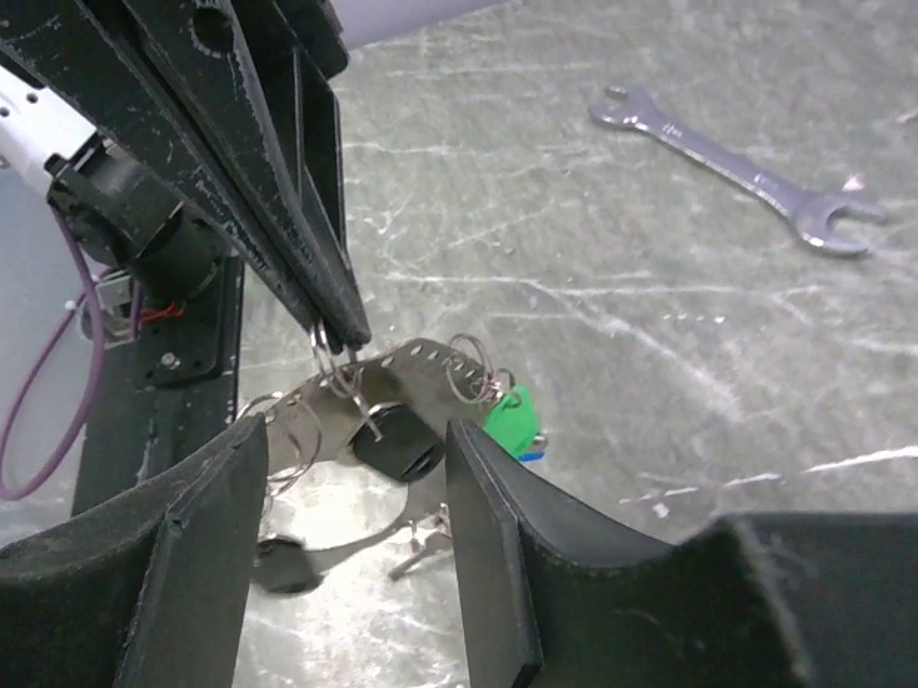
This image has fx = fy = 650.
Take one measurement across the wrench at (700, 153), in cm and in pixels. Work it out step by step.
True size ≈ 19.1 cm
Opposite edges: (598, 103), (831, 219)
Size in pixels = √((831 − 598)² + (219 − 103)²) = 260 px
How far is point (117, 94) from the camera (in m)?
0.14
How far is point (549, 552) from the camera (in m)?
0.07
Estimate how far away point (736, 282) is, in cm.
40.2
